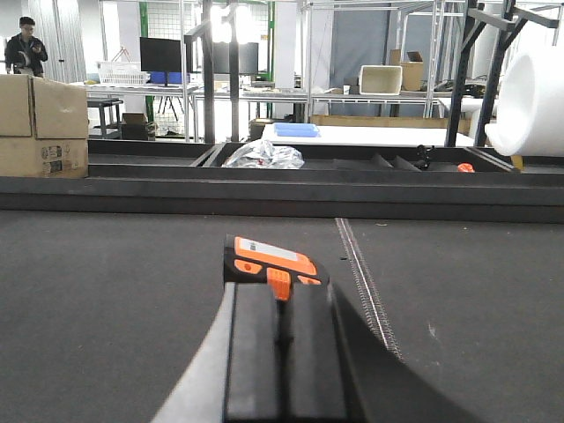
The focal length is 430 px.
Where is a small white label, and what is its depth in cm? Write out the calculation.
Position in the image: (248, 244)
Edge pixels: (240, 242), (297, 257)
Size in pixels = √((297 - 240)² + (257 - 242)²) = 59 px
True size ≈ 5.8 cm
Depth = focal length × true size / size in pixels = 430 × 5.8 / 59 = 42.3 cm
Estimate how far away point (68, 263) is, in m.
0.75
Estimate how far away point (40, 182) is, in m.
0.97
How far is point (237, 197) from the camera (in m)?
0.98
